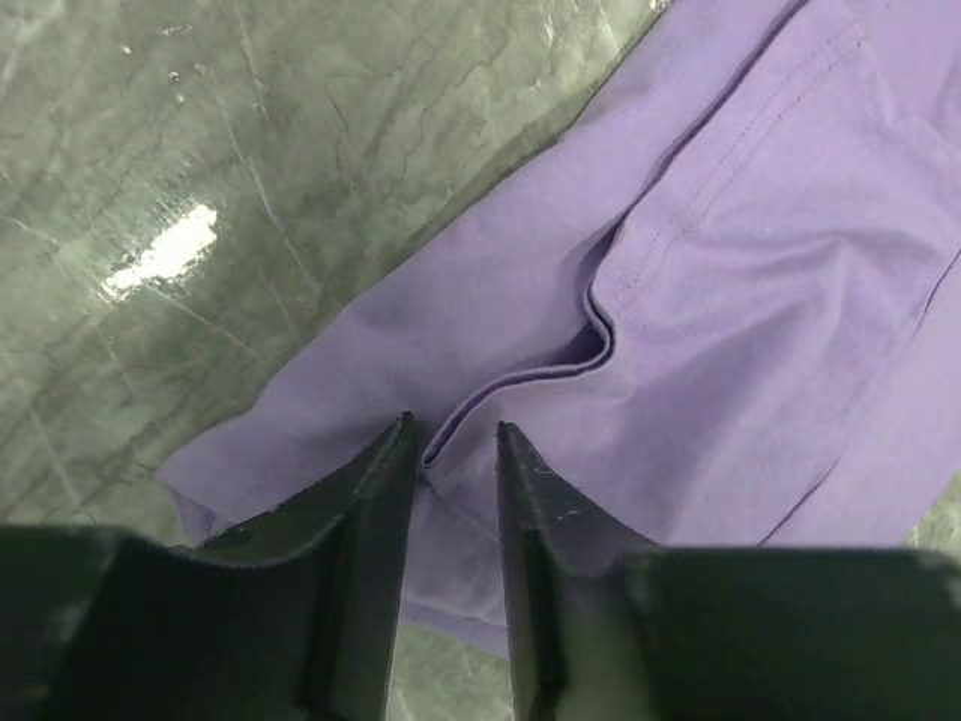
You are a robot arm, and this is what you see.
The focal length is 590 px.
For alignment with the lavender cloth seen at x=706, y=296, is a rightward move of the end effector required? True or false?
Answer: True.
How far away along the pointing direction is the lavender cloth from the gripper fingertips? I need it in centimetres.
Answer: 4.7 cm.
